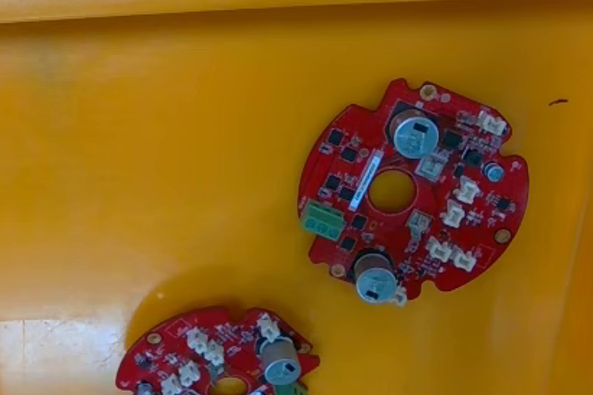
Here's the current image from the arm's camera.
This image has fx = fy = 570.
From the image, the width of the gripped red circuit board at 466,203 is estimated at 3.5 inches.
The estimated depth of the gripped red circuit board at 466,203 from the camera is 9.0 inches.
